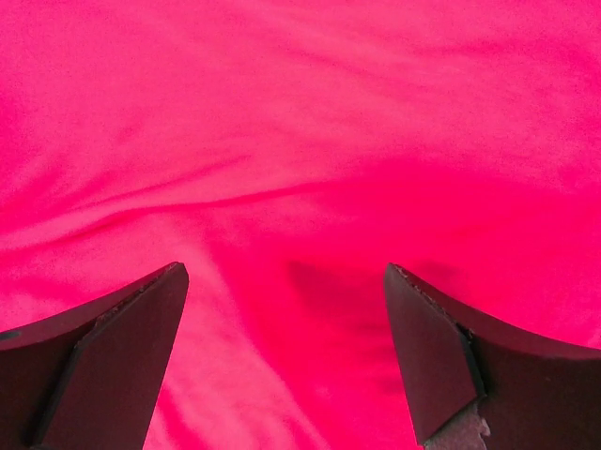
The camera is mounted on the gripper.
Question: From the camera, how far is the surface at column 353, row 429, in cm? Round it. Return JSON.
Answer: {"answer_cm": 23}

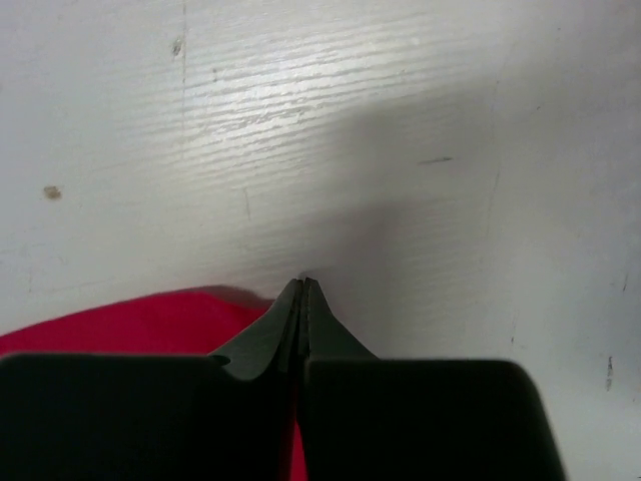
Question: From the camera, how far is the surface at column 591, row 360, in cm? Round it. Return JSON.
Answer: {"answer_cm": 15}

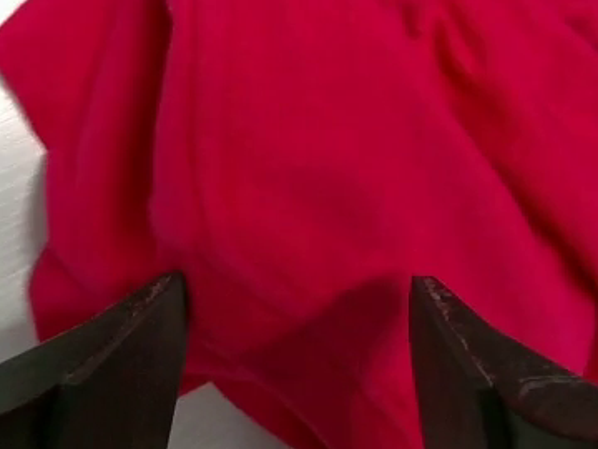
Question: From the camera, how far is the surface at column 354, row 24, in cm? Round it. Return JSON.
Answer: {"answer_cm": 15}

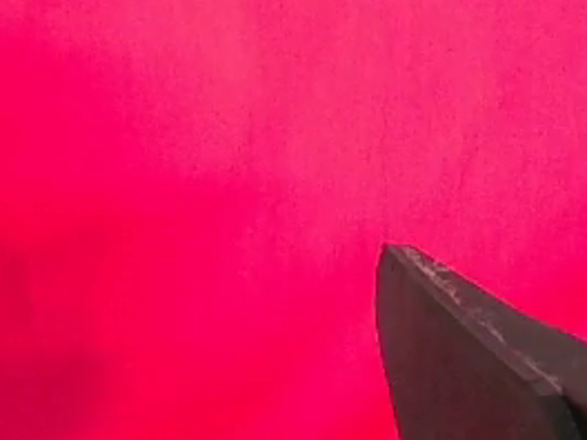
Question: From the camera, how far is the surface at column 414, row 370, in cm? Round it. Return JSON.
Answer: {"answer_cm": 13}

